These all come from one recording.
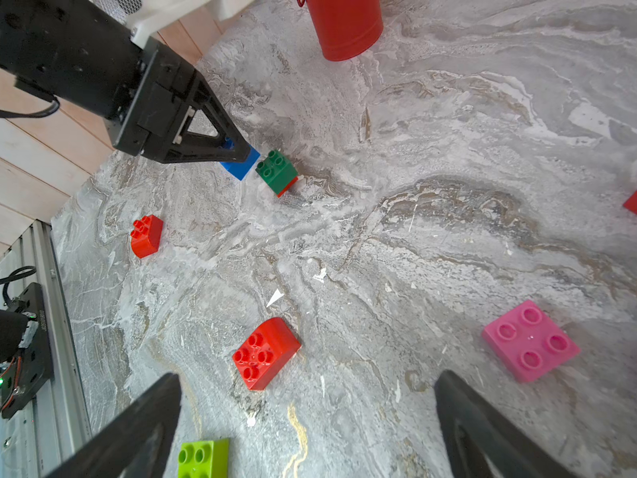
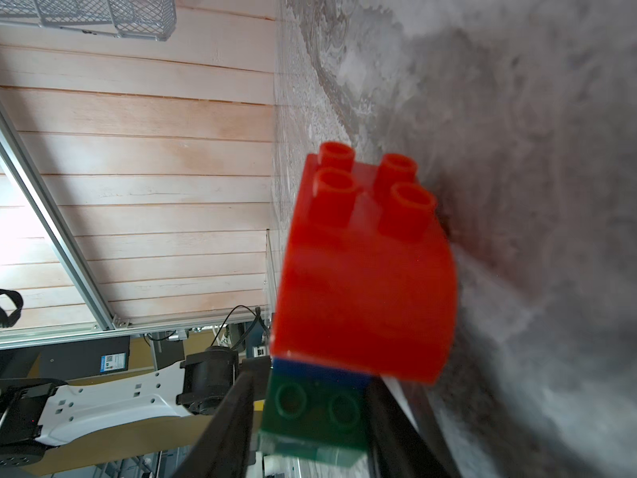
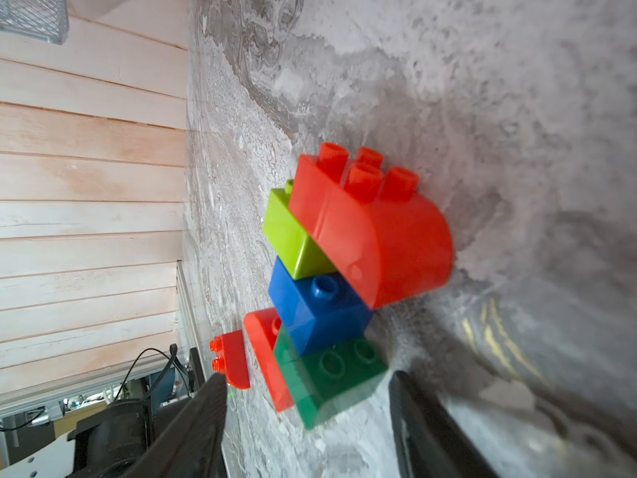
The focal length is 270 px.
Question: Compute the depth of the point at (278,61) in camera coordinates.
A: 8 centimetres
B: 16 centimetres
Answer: B: 16 centimetres

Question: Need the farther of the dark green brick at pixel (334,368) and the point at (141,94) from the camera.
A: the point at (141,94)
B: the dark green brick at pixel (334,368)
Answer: A: the point at (141,94)

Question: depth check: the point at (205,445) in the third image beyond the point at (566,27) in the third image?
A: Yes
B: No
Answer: A: Yes

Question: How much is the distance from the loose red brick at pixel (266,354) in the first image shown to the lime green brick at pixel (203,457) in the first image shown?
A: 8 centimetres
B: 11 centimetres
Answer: A: 8 centimetres

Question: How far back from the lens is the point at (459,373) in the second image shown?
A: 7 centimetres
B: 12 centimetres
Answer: A: 7 centimetres

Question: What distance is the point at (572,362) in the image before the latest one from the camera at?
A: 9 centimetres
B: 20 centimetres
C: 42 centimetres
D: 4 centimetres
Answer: D: 4 centimetres

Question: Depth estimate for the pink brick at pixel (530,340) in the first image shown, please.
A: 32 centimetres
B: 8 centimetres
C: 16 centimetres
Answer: C: 16 centimetres

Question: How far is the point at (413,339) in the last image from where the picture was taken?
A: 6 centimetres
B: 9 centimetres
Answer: B: 9 centimetres

